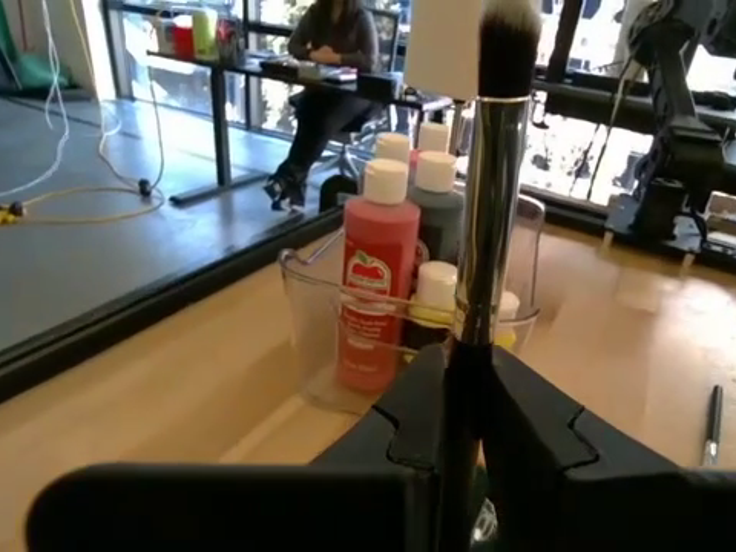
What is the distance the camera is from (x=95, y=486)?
0.122 feet

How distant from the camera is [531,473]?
0.065 metres

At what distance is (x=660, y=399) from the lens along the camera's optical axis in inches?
15.10

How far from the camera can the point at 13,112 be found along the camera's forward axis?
4063mm

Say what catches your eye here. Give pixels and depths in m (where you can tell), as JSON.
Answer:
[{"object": "red bottle", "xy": [379, 292]}, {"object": "paintbrush", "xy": [492, 200], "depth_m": 0.079}]

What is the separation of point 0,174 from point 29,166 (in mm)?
169

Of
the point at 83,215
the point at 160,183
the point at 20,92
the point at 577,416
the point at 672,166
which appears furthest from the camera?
the point at 20,92

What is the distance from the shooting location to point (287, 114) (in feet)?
12.783

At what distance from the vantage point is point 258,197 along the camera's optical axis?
3018 mm

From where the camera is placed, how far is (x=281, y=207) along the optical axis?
2849mm

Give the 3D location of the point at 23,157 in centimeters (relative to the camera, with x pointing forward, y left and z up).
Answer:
(323.2, 210.4, 72.9)

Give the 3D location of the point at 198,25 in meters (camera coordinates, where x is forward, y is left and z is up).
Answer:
(2.314, 0.759, 1.132)

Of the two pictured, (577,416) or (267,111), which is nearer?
(577,416)

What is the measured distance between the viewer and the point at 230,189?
120.84 inches

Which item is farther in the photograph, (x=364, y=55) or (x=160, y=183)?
(x=160, y=183)

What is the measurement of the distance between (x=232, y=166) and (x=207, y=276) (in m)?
3.106

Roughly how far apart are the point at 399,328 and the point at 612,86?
104.0 cm

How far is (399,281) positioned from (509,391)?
0.250 meters
